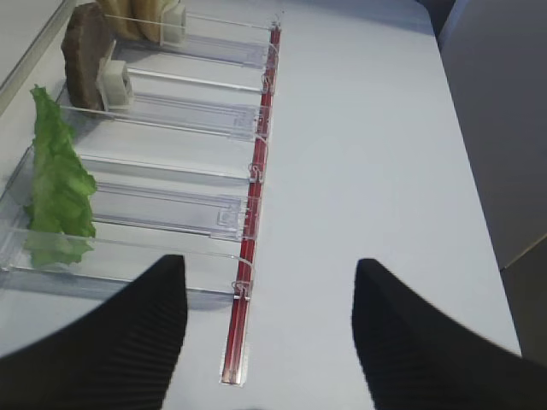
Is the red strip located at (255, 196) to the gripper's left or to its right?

left

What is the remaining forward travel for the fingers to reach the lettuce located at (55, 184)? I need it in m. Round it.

about 0.13 m

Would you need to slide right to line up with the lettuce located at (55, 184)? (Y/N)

N

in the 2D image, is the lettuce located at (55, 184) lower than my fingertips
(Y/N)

N

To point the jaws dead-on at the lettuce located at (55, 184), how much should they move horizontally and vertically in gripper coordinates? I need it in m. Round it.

0.13 m left and 0.02 m down

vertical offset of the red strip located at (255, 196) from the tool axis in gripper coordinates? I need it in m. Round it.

0.06 m down

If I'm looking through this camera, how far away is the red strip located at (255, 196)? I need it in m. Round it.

about 0.35 m

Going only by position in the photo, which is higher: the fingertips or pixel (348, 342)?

the fingertips

